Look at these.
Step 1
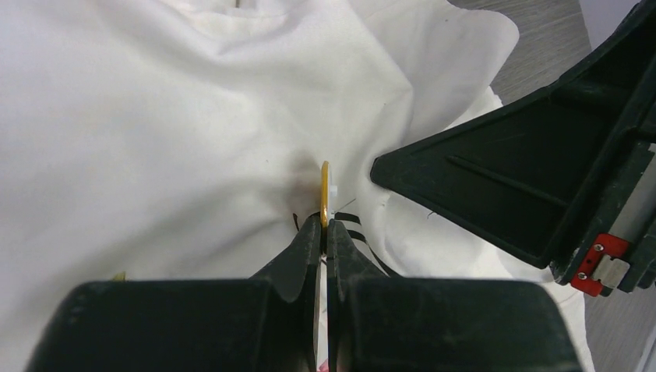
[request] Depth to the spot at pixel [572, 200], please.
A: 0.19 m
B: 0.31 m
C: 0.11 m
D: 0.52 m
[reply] C
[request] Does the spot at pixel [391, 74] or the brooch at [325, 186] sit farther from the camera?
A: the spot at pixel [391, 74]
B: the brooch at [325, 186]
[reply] A
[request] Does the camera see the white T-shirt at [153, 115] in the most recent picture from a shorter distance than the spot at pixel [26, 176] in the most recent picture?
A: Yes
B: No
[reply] B
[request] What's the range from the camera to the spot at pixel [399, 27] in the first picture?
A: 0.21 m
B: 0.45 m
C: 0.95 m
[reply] A
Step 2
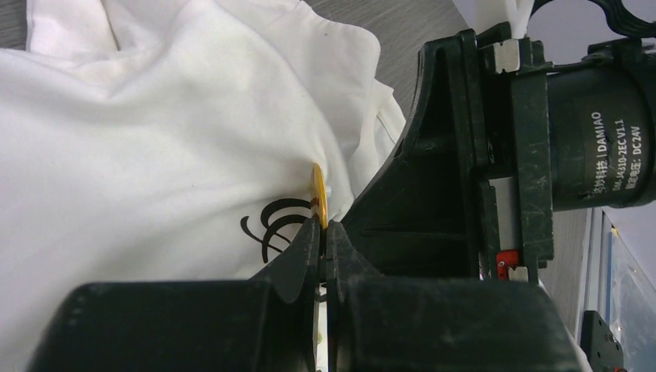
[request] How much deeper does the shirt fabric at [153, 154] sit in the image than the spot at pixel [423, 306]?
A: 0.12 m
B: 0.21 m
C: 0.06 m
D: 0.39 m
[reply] A
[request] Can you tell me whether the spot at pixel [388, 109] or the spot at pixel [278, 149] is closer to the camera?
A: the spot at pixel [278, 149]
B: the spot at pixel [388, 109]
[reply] A
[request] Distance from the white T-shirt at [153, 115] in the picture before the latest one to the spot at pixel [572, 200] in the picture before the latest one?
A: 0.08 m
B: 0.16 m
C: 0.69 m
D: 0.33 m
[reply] B
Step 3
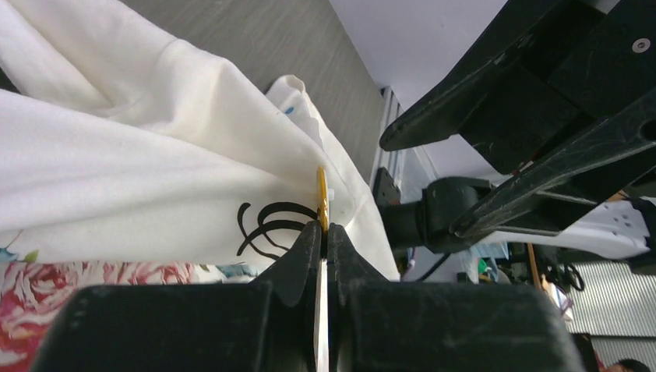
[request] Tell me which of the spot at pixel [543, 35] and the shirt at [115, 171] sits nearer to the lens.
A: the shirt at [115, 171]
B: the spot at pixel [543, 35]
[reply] A
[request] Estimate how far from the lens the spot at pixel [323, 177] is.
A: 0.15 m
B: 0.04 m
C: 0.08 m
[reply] A
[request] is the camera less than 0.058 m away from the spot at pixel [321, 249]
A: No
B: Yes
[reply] A
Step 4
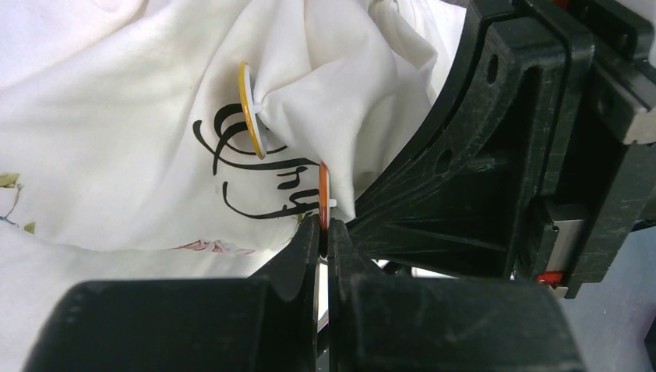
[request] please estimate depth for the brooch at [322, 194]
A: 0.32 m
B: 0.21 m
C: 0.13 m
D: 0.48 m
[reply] C
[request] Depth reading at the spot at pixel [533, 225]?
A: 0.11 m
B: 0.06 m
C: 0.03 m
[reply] A
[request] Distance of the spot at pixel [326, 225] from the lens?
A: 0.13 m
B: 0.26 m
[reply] A
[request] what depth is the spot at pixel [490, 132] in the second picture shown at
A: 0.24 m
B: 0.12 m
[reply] B
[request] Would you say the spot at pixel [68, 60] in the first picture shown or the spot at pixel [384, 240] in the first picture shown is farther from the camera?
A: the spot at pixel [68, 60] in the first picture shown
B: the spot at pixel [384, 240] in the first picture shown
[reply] B
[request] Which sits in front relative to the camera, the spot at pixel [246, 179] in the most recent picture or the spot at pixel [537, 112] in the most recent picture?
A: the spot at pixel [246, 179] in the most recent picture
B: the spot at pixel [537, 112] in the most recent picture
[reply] B
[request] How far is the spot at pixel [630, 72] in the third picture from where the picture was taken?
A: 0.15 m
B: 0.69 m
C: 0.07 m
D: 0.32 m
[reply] A
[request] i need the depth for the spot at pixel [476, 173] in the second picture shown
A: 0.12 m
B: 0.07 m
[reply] A
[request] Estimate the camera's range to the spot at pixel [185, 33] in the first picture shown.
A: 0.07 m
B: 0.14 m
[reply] B
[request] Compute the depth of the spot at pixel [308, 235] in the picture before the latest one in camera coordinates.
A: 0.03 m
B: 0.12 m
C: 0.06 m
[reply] B
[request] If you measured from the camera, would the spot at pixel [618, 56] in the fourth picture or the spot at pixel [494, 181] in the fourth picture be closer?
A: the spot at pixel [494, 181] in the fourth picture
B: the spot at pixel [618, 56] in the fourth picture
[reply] B
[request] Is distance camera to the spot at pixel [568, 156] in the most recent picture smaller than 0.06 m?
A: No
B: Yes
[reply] A
